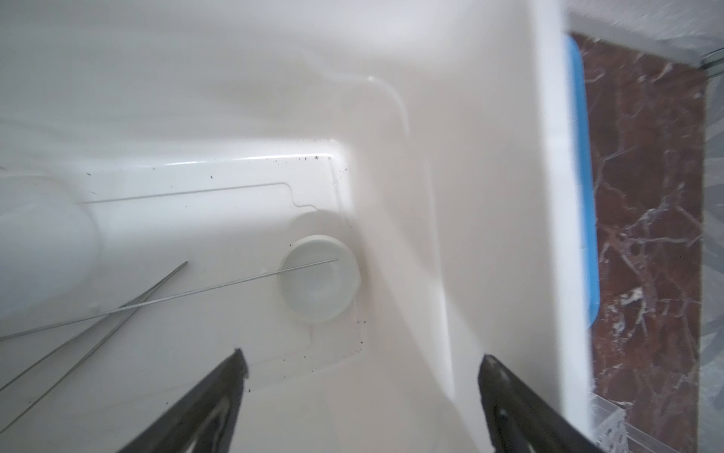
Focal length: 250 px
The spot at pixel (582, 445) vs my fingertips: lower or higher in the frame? Lower.
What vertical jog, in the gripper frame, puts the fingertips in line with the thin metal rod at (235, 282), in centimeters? Down 4.0 cm.
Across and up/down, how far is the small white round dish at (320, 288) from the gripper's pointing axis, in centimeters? Left 3.2 cm, down 5.7 cm.
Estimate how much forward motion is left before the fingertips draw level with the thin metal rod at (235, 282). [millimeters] ~101 mm.
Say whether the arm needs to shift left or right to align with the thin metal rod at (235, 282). Left.
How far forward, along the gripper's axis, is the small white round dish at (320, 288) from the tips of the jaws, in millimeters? ~113 mm.
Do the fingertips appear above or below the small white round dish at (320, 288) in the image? Below.
